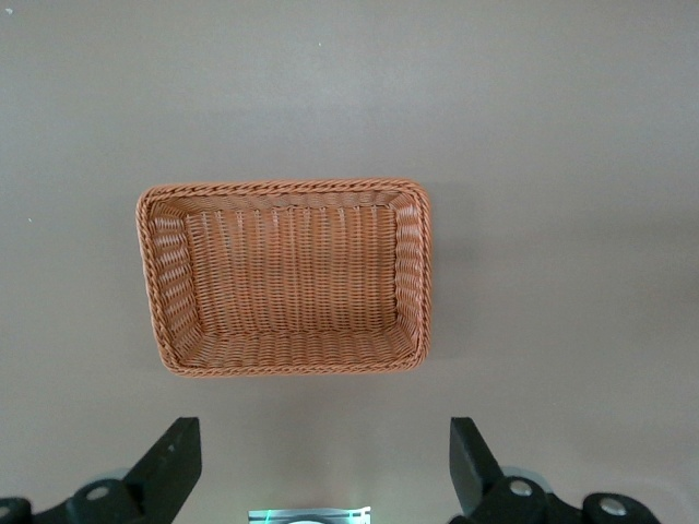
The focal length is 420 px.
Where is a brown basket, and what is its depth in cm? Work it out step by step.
Location: (421, 273)
Opposite edges: (146, 281), (431, 274)
Apparent size = √((431 − 146)² + (281 − 274)²) = 285 px
Physical size ≈ 33.9 cm
Distance from the camera = focal length × physical size / apparent size = 420 × 33.9 / 285 = 50.0 cm
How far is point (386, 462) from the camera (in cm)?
64.2
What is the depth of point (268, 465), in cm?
63.9
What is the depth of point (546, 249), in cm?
56.8
